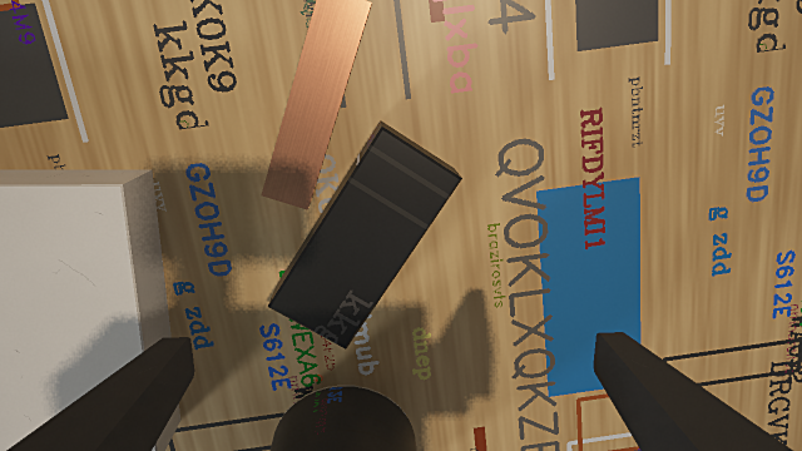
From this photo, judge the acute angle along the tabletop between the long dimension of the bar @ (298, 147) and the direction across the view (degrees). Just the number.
71
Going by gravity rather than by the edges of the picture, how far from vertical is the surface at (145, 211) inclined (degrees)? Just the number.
0
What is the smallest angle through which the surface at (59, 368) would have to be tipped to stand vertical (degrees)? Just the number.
90
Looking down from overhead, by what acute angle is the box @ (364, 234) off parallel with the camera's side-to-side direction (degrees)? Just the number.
57
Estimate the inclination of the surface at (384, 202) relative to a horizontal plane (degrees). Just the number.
0
